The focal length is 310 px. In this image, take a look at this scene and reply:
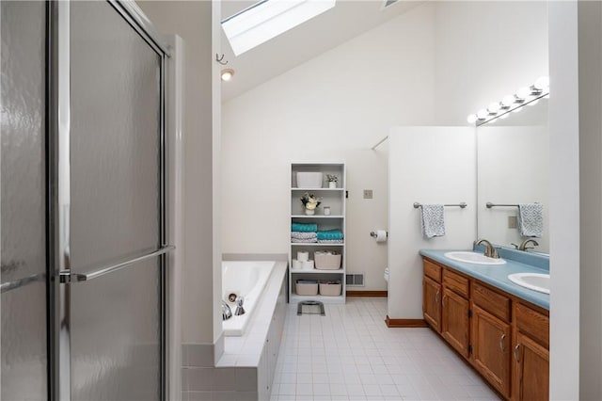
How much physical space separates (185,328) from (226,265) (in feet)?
7.72

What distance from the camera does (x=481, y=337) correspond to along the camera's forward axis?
2.11 metres

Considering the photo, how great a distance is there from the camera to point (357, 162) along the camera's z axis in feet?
13.1

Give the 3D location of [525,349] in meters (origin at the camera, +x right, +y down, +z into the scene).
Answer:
(1.21, 0.80, 1.66)

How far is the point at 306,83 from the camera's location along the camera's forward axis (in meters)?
3.98

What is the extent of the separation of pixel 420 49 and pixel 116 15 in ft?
13.0

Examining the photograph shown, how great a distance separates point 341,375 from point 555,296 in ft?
5.49

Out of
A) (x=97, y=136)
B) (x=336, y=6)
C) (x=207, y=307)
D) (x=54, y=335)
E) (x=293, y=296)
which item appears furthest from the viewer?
(x=293, y=296)

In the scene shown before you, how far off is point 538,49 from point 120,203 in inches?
119

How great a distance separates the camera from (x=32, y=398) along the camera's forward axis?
0.59m

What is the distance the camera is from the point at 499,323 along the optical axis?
75.0 inches

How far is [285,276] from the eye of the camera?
347cm

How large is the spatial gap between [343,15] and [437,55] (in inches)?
54.4

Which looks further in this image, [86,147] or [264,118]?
[264,118]

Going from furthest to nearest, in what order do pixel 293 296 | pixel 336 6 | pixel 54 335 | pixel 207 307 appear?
pixel 293 296 > pixel 336 6 > pixel 207 307 > pixel 54 335

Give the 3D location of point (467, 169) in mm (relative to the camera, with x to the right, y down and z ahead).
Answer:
(1674, -308, 3111)

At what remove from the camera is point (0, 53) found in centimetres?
53

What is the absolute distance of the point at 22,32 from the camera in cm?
57

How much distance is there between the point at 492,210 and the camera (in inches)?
113

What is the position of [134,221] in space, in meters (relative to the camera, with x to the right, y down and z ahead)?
(-0.51, 0.07, 0.95)

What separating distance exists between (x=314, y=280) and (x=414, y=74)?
2933 mm

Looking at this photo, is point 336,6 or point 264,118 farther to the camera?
point 264,118

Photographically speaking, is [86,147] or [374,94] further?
[374,94]
